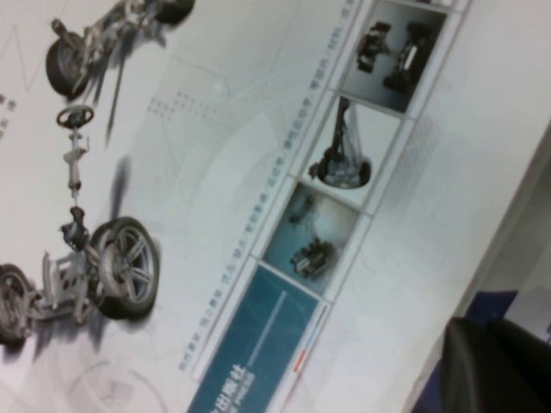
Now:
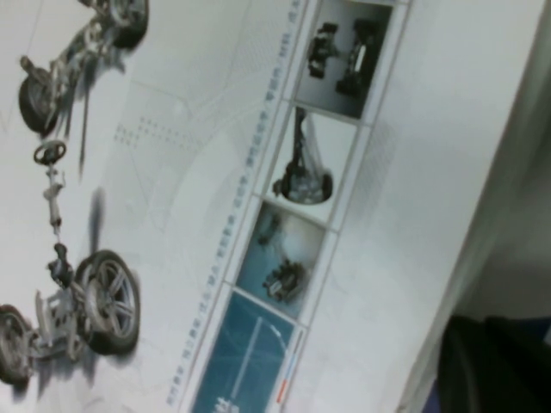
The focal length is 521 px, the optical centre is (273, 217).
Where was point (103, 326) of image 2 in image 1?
[117, 291]
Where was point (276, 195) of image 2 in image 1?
[312, 178]
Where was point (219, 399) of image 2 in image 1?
[234, 366]
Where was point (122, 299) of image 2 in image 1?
[140, 266]
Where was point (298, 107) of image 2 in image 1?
[342, 97]
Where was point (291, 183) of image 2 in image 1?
[328, 168]
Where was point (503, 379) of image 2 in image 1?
on the gripper
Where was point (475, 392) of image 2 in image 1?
on the gripper
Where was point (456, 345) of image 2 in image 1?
on the gripper
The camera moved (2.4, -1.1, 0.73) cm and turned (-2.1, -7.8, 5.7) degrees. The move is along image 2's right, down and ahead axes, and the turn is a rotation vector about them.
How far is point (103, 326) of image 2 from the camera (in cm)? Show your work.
Match in image 1: (117, 291)
Lens distortion: small
Without the rotation = (117, 291) rotated by (2.1, 7.8, -5.7) degrees = (199, 281)
Disparity in x = 199 - 103 = 96 px
Pixels from centre = 199 - 273 = -74 px
Depth = (focal length * move right - pixels from centre * move ahead) / disparity = (521 * 2.4 - (-74) * 0.73) / 96 = (1250.4 - (-54.02)) / 96 = 1304.42 / 96 = 13.6 cm
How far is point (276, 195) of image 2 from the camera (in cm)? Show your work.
Match in image 1: (312, 178)
Lens distortion: small
Without the rotation = (312, 178) rotated by (2.1, 7.8, -5.7) degrees = (380, 150)
Disparity in x = 380 - 276 = 104 px
Pixels from centre = 380 - 273 = 107 px
Depth = (focal length * move right - pixels from centre * move ahead) / disparity = (521 * 2.4 - 107 * 0.73) / 104 = (1250.4 - 78.11) / 104 = 1172.29 / 104 = 11.3 cm
